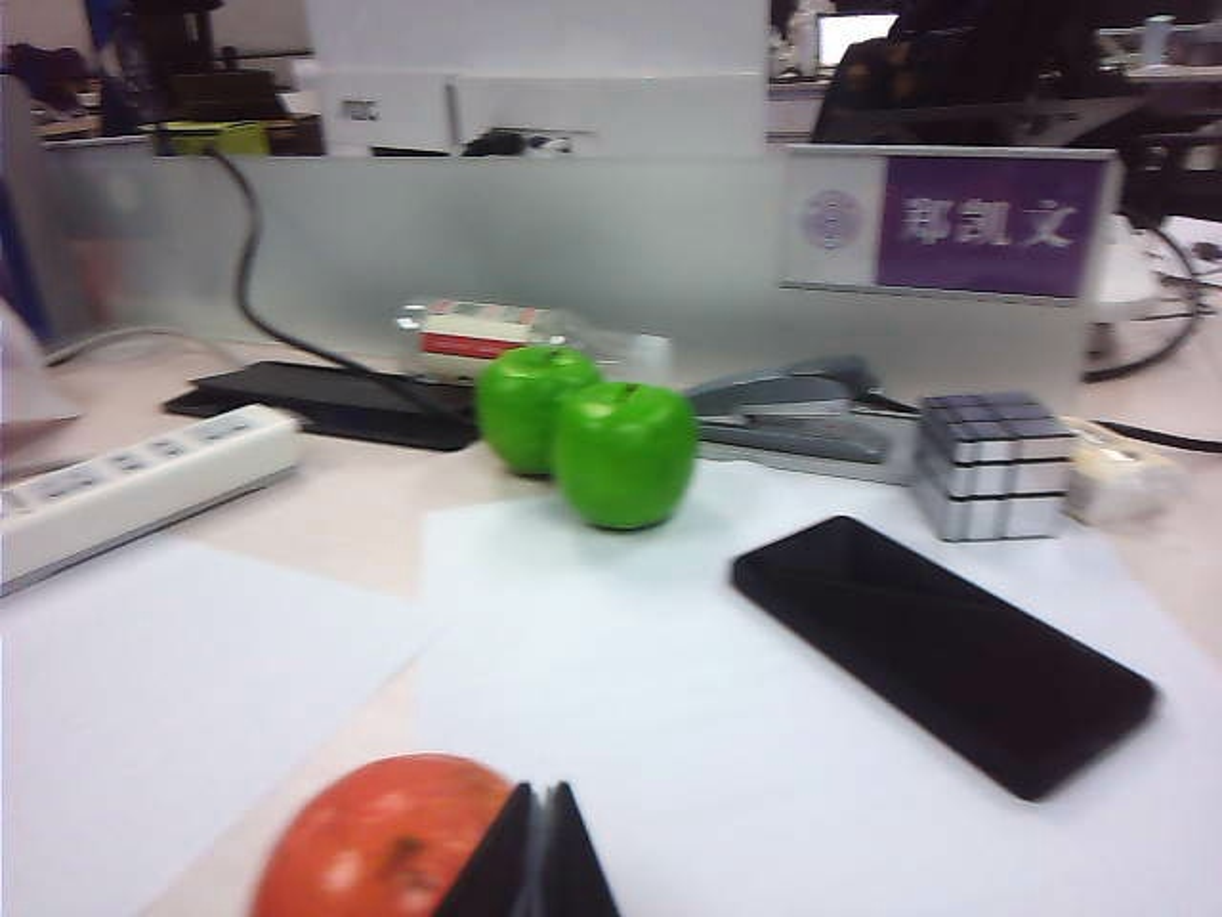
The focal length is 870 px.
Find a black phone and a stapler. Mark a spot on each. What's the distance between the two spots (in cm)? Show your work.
Black phone: pixel (940, 648), depth ≈ 35.2 cm
Stapler: pixel (793, 413), depth ≈ 53.4 cm
Gap across the image ≈ 10.6 cm
Depth gap = 53.4 - 35.2 = 18.2 cm
Straight-line distance = √(gap across the image² + depth gap²) = √(10.6² + 18.2²) = 21.1 cm
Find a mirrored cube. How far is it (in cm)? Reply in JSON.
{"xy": [991, 465], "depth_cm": 42.5}
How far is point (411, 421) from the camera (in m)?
0.603
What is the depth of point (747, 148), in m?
0.692
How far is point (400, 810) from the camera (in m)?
0.214
